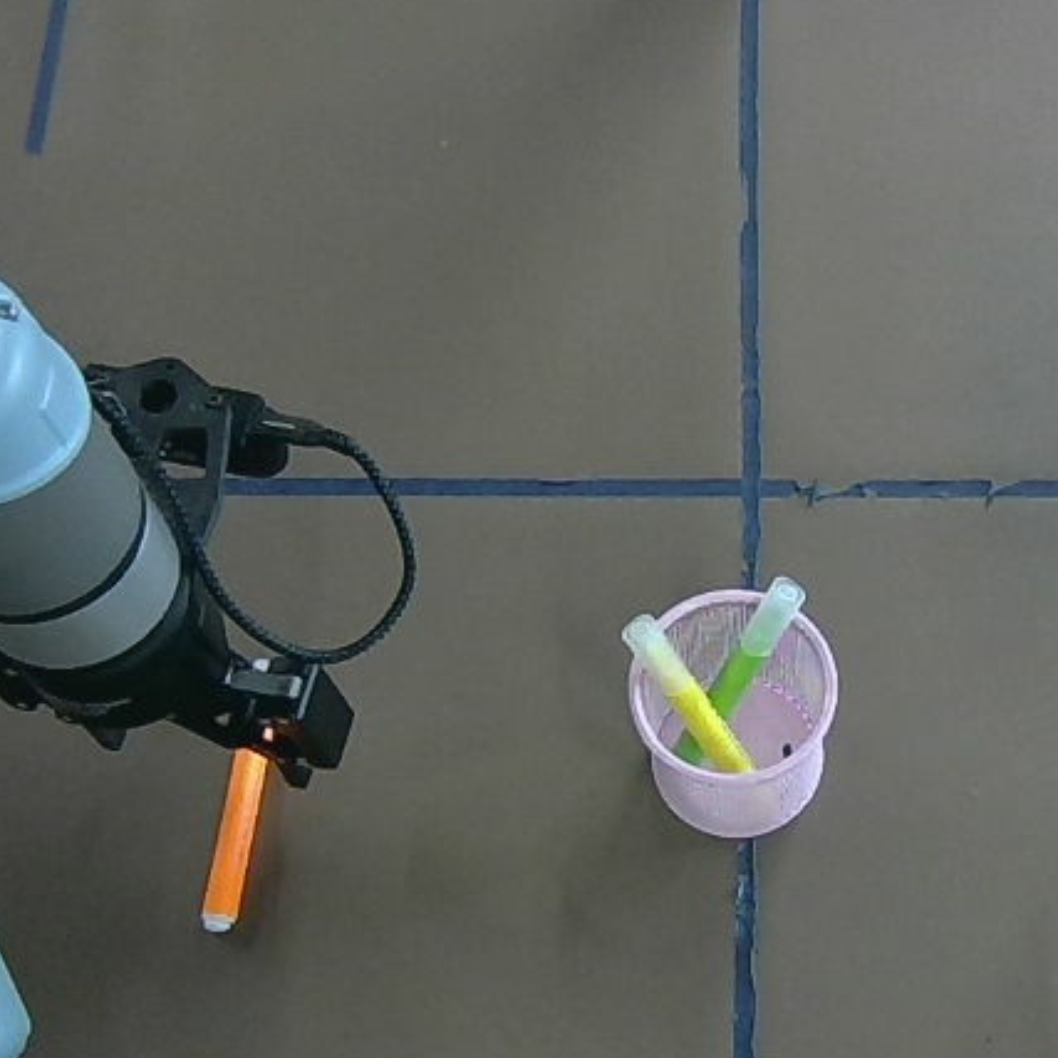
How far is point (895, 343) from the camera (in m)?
0.931
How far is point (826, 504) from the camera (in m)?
0.895
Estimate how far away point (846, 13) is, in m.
1.011
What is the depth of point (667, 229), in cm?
95.2
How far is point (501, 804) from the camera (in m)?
0.837
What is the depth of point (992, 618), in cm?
86.9
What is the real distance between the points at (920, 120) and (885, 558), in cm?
27.3
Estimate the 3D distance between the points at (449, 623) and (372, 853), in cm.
12.3
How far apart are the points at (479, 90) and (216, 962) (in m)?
0.507
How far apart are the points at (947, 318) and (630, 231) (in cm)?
18.0
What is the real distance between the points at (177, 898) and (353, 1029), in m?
0.109
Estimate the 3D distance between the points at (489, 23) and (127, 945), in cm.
55.6
